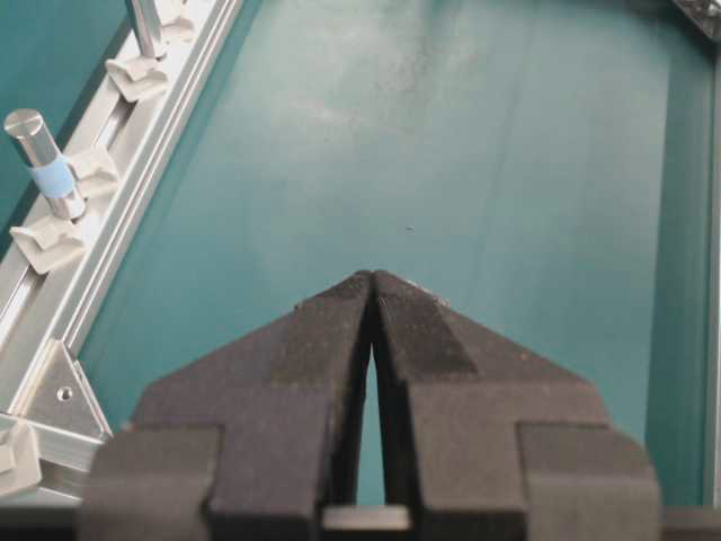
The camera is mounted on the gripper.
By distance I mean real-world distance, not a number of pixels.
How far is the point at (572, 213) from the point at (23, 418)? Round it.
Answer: 9 inches
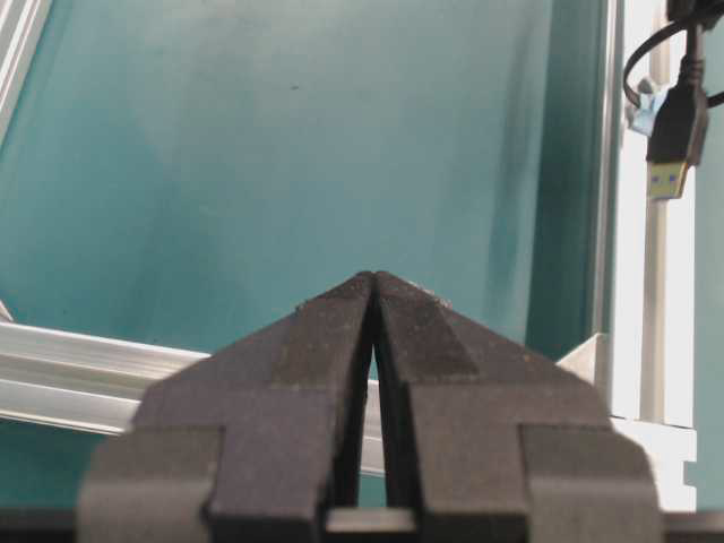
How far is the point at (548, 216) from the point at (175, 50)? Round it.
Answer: 7 inches
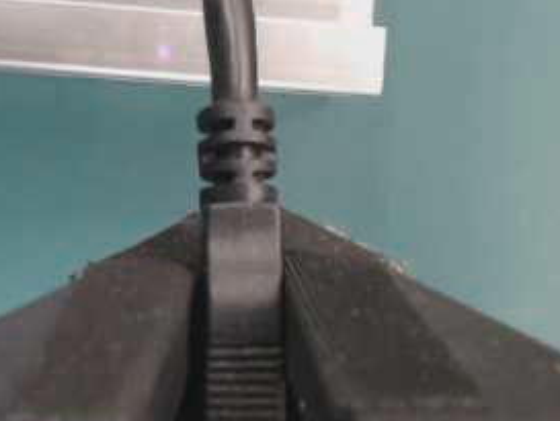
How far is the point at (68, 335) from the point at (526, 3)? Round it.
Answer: 6 inches
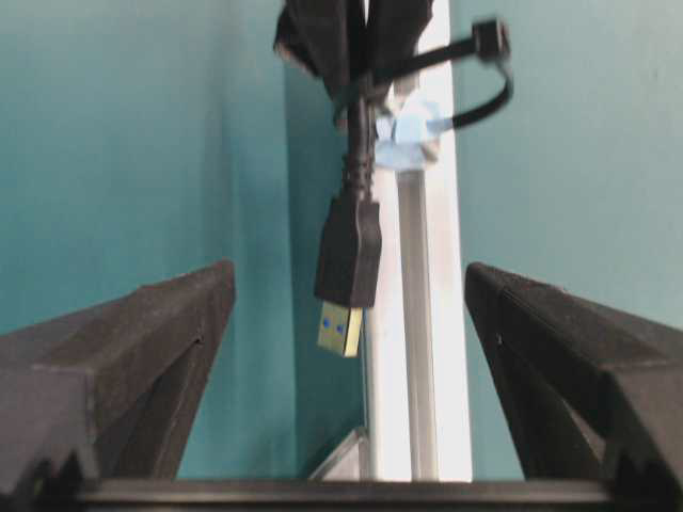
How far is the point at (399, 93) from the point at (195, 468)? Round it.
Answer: 5 inches
